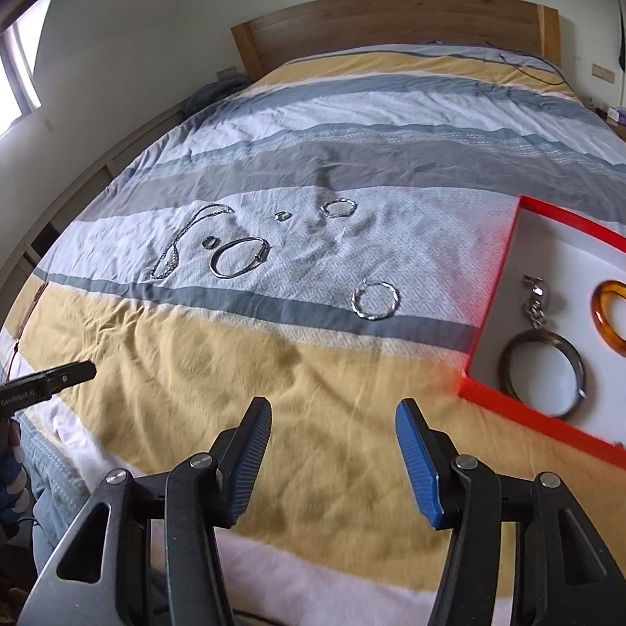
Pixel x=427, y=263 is zero centimetres above the bed.
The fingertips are seven centimetres off the bed.
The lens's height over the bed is nineteen centimetres.
